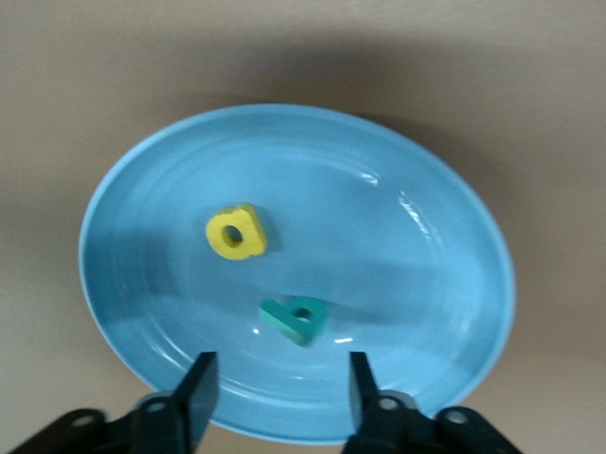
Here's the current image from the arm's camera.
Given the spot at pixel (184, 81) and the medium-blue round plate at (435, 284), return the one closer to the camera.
the spot at pixel (184, 81)
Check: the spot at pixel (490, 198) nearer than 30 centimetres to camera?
yep
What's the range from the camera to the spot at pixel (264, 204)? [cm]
16.5 centimetres
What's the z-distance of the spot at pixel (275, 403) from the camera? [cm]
22.2 centimetres
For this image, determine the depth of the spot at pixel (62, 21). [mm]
142 millimetres
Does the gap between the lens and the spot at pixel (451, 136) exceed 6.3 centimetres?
yep
